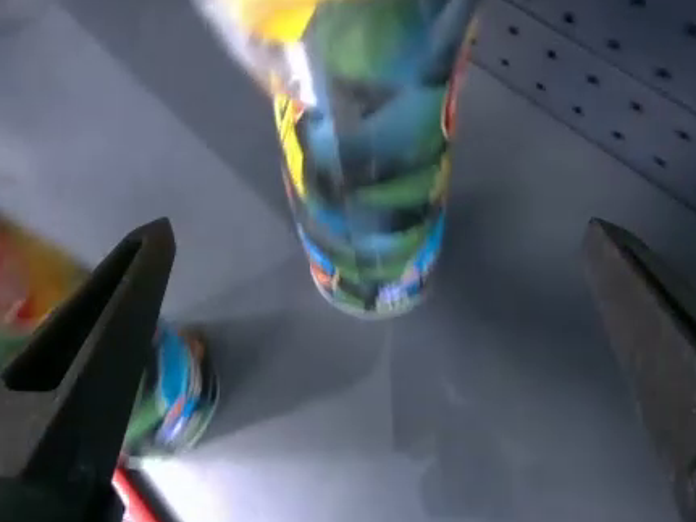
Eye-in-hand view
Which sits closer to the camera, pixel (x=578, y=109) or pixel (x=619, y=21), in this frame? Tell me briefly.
Weighing pixel (x=578, y=109) against pixel (x=619, y=21) for camera distance, the nearer is pixel (x=619, y=21).
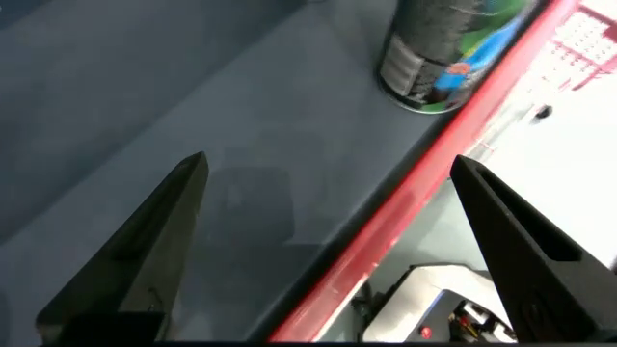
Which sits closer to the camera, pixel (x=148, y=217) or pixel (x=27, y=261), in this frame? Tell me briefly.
Weighing pixel (x=148, y=217) against pixel (x=27, y=261) for camera distance, the nearer is pixel (x=148, y=217).
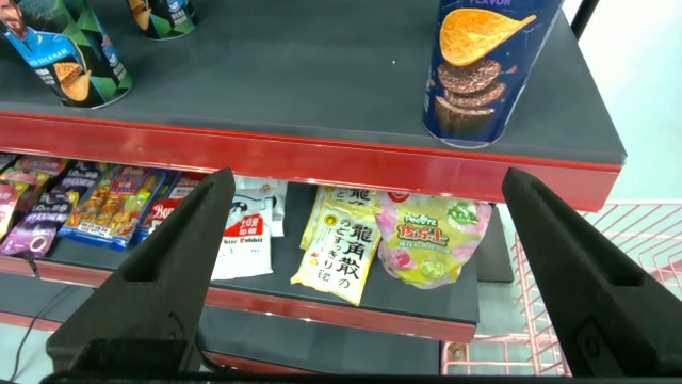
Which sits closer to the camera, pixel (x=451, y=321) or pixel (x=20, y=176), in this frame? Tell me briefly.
Weighing pixel (x=451, y=321) against pixel (x=20, y=176) for camera distance, the nearer is pixel (x=451, y=321).
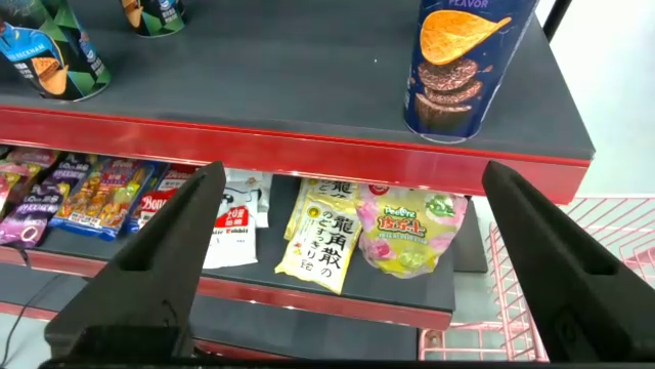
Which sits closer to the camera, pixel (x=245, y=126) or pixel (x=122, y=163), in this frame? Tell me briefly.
Weighing pixel (x=245, y=126) against pixel (x=122, y=163) for camera distance, the nearer is pixel (x=245, y=126).
